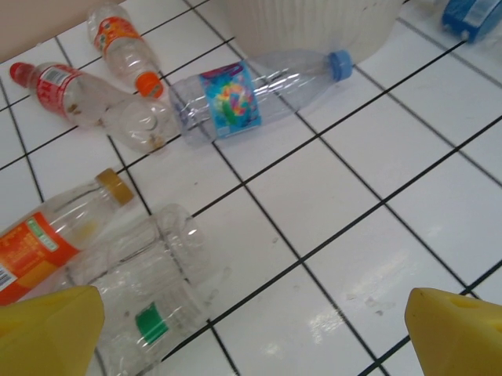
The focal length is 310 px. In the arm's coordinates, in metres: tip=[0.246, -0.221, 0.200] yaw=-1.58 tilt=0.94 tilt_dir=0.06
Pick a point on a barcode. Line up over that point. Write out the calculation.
Barcode: pixel (476, 15)
Spot straight below the gripper: (275, 331)
Error right in the image ~ 0.232 m
Error up in the image ~ 0.309 m
Image right, in the arm's axes = (cos(yaw), sin(yaw)) = (cos(-1.58), sin(-1.58)) = (-0.009, -1.000)
Image up, in the arm's axes = (-sin(yaw), cos(yaw)) = (1.000, -0.009)
Move = error right * image right + error up * image up = 0.232 * (-0.009, -1.000) + 0.309 * (1.000, -0.009) = (0.307, -0.235) m
New position = tip + move = (0.246, -0.221) + (0.307, -0.235) = (0.553, -0.456) m
Distance to move = sqrt(0.307**2 + (-0.235)**2) = 0.387 m
Lined up already (within 0.02 m)? 0.387 >= 0.02, so no
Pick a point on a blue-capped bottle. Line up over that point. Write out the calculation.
Blue-capped bottle: pixel (227, 101)
Spot straight below the gripper: (275, 331)
Error right in the image ~ -0.036 m
Error up in the image ~ 0.201 m
Image right, in the arm's axes = (cos(yaw), sin(yaw)) = (cos(-1.58), sin(-1.58)) = (-0.009, -1.000)
Image up, in the arm's axes = (-sin(yaw), cos(yaw)) = (1.000, -0.009)
Move = error right * image right + error up * image up = -0.036 * (-0.009, -1.000) + 0.201 * (1.000, -0.009) = (0.201, 0.034) m
New position = tip + move = (0.246, -0.221) + (0.201, 0.034) = (0.447, -0.187) m
Distance to move = sqrt(0.201**2 + 0.034**2) = 0.204 m
Lined up already (within 0.02 m)? 0.204 >= 0.02, so no
